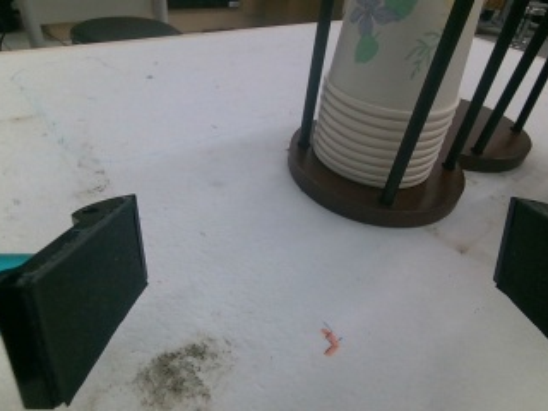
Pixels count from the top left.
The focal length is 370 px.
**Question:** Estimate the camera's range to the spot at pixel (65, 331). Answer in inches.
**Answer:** 2.5 inches.

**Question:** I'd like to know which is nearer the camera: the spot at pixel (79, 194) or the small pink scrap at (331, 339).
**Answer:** The small pink scrap at (331, 339).

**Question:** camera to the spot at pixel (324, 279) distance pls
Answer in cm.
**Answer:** 16.2 centimetres.

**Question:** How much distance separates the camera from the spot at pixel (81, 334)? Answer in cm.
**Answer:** 6.8 centimetres.

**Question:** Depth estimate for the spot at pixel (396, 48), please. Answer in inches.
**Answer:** 6.3 inches.

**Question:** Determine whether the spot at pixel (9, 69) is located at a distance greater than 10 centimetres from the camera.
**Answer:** Yes.

